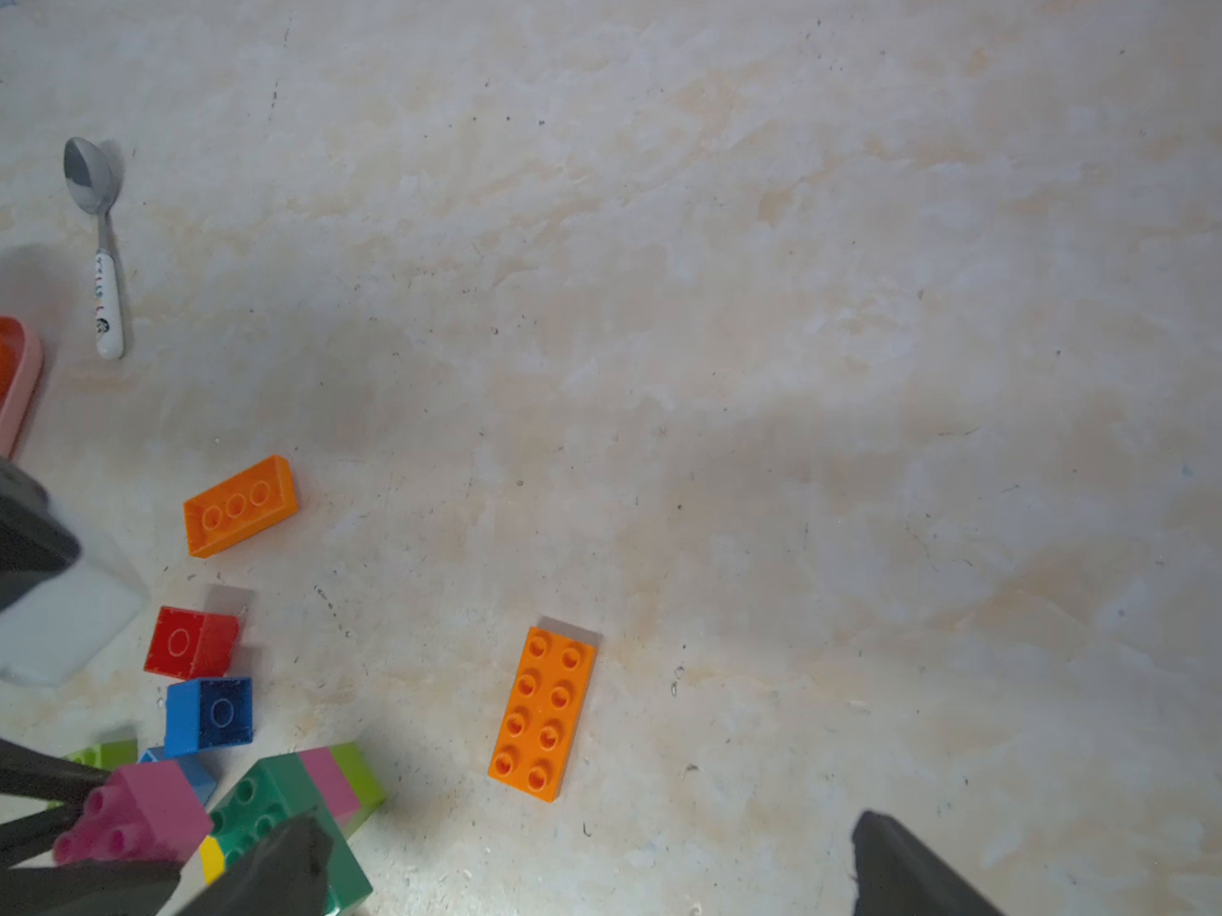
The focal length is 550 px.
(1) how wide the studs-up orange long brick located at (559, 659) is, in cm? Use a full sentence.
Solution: To fit around the studs-up orange long brick located at (559, 659), the fingers should spread 3.1 cm.
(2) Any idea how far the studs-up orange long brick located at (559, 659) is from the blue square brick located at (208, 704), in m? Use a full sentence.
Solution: The blue square brick located at (208, 704) lies at a distance from the studs-up orange long brick located at (559, 659) of about 0.174 m.
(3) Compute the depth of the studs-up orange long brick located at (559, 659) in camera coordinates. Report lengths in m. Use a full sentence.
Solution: The camera sees the studs-up orange long brick located at (559, 659) at a depth of 0.243 m.
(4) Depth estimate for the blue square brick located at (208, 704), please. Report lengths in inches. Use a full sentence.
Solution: From where the picture was taken, the blue square brick located at (208, 704) is about 10.5 in away.
